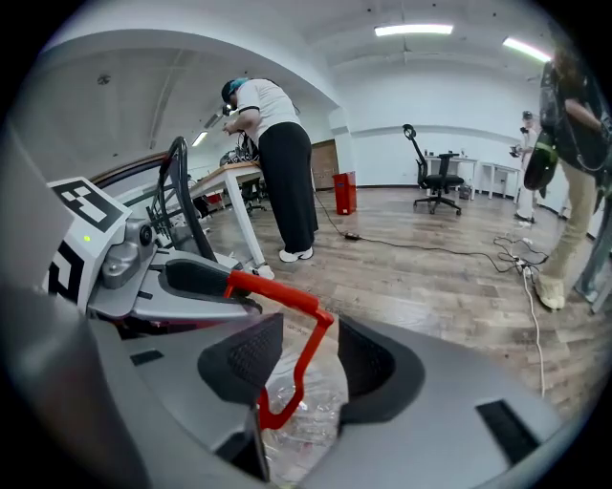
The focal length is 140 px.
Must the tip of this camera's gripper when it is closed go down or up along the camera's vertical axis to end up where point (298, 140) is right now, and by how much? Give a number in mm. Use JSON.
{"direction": "up", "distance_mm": 681}

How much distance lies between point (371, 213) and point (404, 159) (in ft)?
7.901

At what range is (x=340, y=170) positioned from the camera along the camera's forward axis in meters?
3.577

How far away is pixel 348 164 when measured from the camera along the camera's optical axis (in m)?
3.393

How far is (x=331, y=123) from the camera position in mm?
2923

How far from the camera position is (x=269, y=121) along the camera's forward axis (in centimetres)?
67.9

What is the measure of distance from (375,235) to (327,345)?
3.390 ft

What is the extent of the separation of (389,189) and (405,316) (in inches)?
134.18

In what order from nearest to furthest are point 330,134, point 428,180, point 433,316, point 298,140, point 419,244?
point 433,316
point 298,140
point 419,244
point 428,180
point 330,134

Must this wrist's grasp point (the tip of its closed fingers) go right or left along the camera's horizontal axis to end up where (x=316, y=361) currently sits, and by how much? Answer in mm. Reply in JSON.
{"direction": "right", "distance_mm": 38}

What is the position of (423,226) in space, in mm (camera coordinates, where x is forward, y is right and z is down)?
(1229, 1149, -194)

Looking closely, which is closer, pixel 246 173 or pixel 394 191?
pixel 246 173

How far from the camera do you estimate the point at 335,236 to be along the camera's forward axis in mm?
1365

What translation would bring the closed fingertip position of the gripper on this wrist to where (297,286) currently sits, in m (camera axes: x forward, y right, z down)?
(0.759, -0.061, 0.193)

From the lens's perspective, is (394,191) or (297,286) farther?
(394,191)

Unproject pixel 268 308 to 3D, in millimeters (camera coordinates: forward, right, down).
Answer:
(739, -223, 345)

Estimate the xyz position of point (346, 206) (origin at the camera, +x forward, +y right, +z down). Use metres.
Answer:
(1.831, 0.495, -0.518)

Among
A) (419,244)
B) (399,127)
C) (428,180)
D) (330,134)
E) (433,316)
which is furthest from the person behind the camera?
(330,134)

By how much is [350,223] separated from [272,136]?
3.882ft

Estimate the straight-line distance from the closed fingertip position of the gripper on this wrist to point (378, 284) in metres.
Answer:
0.776

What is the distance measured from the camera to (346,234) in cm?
127.6

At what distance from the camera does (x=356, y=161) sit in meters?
3.397

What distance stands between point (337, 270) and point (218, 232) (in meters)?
2.403

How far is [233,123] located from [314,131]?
12.026 ft

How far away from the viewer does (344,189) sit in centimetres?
172.4

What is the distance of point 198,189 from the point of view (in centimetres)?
95.8

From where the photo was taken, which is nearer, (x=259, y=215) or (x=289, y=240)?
(x=289, y=240)
